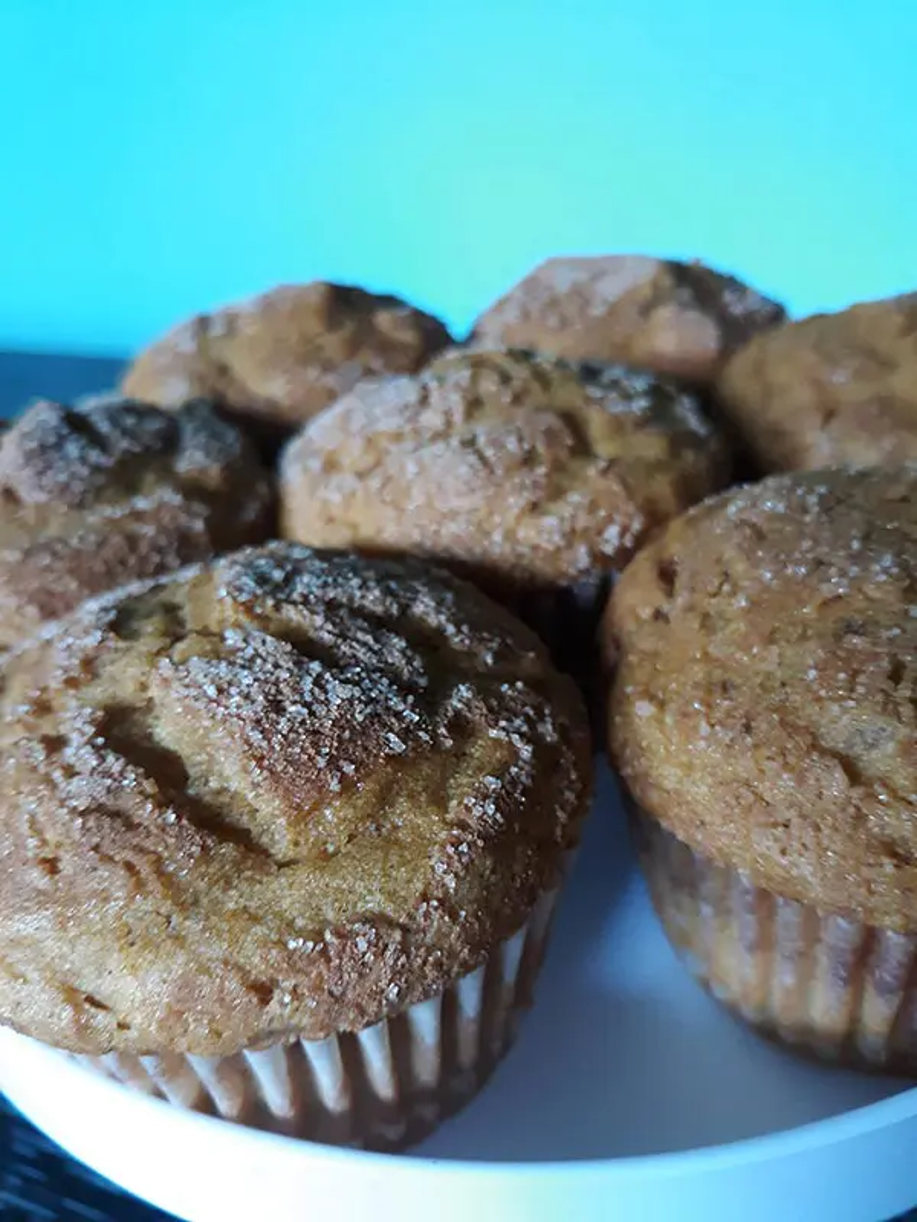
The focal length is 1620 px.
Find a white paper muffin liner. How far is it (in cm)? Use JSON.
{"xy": [364, 1063], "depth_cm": 21.1}
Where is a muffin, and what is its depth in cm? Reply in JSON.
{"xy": [505, 478], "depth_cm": 25.3}
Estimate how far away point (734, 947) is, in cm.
22.6
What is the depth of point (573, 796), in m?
0.21
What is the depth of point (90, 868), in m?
0.20
